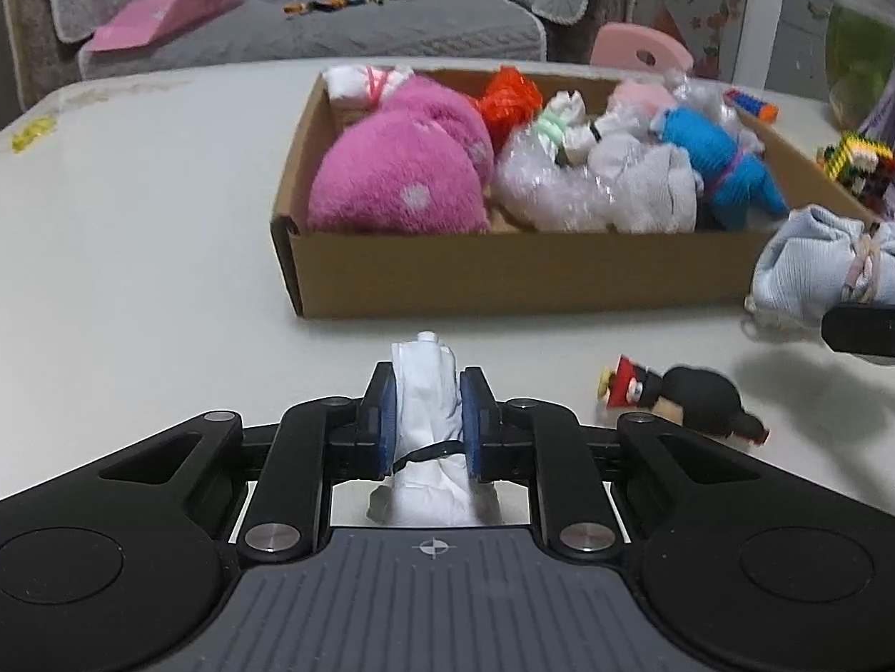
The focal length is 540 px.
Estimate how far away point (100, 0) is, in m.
1.123
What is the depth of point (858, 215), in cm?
24.2
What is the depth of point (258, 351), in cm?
21.7
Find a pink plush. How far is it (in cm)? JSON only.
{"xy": [420, 95], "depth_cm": 26.7}
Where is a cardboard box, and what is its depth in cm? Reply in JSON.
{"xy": [504, 272], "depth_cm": 22.6}
